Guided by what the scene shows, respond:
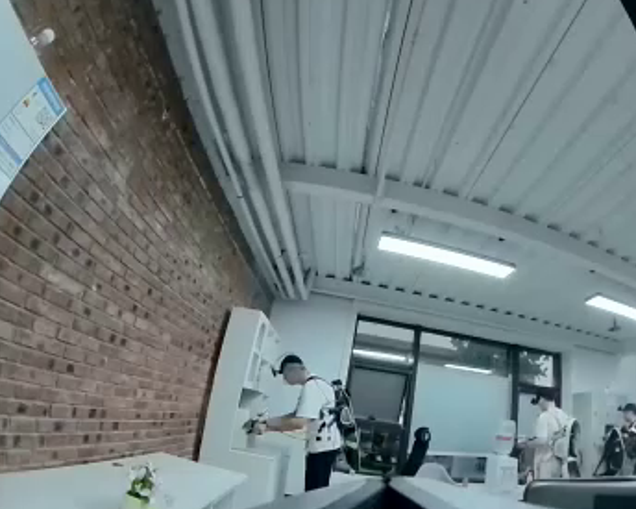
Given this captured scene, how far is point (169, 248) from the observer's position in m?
1.594

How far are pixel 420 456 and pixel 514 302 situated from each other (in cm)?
243.0

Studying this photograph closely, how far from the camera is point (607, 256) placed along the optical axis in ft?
6.008

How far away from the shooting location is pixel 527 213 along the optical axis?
197.0 centimetres

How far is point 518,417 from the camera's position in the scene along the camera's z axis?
2.891 meters

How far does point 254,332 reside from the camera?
2263mm

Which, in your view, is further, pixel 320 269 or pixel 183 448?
pixel 320 269

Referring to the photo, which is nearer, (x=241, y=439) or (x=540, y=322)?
(x=241, y=439)

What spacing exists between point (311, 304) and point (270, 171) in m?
2.258

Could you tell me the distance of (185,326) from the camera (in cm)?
180.0

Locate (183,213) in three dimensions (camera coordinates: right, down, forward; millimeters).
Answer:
(-798, -264, 1700)

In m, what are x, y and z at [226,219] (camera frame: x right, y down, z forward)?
(-0.716, -0.288, 2.271)

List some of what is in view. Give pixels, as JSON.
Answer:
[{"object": "desk", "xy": [91, 506]}]

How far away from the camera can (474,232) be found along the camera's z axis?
2.376 m

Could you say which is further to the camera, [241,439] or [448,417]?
[448,417]

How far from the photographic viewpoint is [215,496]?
0.907 meters

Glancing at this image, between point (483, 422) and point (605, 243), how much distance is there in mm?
2838

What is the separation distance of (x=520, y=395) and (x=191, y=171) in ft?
15.364
